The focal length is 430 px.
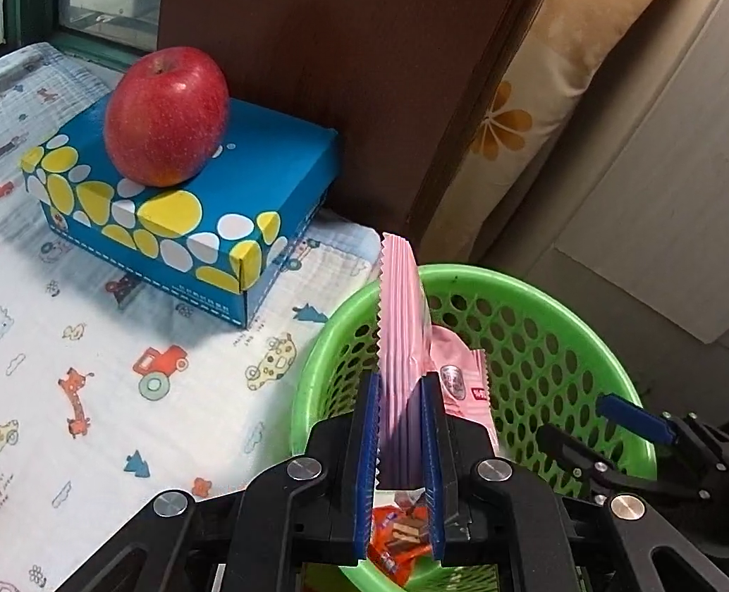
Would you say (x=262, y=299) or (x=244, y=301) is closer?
(x=244, y=301)

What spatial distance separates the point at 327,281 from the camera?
35.3 centimetres

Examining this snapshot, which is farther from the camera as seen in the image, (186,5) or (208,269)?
(186,5)

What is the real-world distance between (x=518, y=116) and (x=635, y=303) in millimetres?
354

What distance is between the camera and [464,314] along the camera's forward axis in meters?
0.361

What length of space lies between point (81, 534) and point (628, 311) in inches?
29.78

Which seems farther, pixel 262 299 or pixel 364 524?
pixel 262 299

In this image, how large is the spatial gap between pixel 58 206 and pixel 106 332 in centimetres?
10.3

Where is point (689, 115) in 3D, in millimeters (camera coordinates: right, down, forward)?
(399, -221, 392)

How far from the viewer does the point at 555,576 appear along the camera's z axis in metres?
0.050

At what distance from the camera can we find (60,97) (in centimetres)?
43.4

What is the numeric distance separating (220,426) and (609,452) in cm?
29.8

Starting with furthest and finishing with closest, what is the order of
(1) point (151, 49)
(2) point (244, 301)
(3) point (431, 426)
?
(1) point (151, 49)
(2) point (244, 301)
(3) point (431, 426)

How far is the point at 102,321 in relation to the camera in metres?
0.287

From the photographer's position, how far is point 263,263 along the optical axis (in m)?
0.273

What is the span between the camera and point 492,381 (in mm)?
406

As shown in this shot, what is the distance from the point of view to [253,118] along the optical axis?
1.073 feet

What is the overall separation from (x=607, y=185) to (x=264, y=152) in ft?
1.496

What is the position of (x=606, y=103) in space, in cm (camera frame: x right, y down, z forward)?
(36.6, -29.2, 54.2)

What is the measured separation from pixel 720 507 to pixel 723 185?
19.16 inches

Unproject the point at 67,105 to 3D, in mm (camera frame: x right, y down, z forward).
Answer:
(-392, -237, 427)

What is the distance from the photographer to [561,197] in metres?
0.635

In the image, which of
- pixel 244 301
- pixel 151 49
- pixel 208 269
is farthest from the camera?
pixel 151 49
